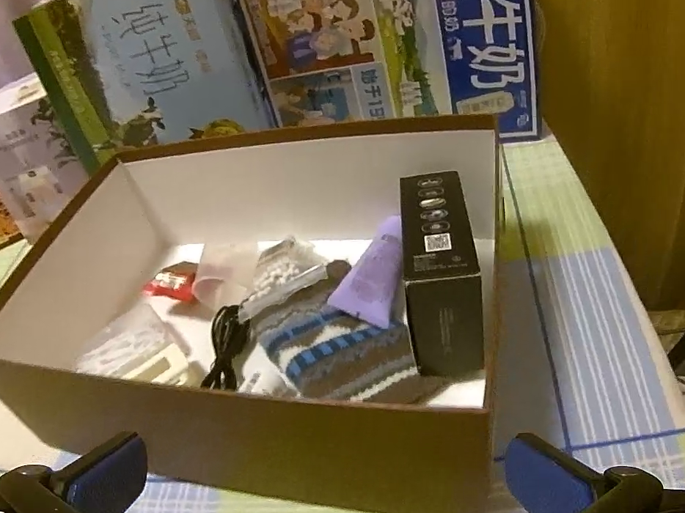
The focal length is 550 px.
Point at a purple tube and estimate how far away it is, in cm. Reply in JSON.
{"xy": [366, 292], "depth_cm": 38.9}
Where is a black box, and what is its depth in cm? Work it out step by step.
Position in the image: (439, 263)
Endpoints: (403, 278), (479, 271)
Apparent size = sqrt((479 - 403)^2 + (278 - 271)^2) = 76 px
True size ≈ 4.3 cm
Distance = focal length * true size / apparent size = 550 * 4.3 / 76 = 31.1 cm
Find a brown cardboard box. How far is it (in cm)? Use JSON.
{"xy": [317, 183], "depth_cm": 43.7}
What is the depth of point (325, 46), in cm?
48.8
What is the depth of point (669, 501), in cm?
7.6
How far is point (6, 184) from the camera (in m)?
0.553
